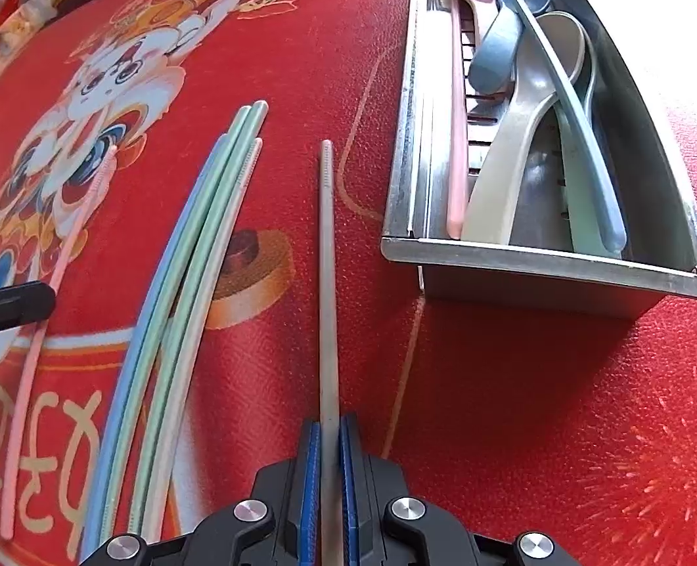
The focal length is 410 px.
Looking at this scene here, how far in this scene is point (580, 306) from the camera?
0.119m

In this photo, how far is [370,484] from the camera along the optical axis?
8.3cm

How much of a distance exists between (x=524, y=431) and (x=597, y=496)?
1.36 inches

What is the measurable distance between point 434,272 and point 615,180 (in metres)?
0.098

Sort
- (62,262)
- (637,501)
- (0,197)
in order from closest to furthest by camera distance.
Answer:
1. (637,501)
2. (62,262)
3. (0,197)

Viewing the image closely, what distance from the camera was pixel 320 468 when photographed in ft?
0.375

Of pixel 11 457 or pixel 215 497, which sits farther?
pixel 11 457

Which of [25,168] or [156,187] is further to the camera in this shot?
[25,168]

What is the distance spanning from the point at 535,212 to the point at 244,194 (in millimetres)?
121

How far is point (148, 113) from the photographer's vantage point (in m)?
0.229

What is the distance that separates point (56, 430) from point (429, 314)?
0.177m

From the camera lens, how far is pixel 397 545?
6.5 cm

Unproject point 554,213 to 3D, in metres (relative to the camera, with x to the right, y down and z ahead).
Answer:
(0.078, -0.028, 0.139)

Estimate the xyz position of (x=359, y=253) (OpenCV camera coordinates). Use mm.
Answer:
(4, -11, 150)

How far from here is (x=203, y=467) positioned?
12.8cm

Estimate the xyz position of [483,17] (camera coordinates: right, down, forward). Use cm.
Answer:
(7.1, -14.0, 17.0)

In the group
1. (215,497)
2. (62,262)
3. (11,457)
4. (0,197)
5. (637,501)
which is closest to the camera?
(637,501)

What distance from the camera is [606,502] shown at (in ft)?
0.313

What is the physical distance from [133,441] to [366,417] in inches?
3.72

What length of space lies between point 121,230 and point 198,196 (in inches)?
2.05

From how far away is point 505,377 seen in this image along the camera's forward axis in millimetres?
120

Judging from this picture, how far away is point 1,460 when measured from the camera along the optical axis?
0.149 meters
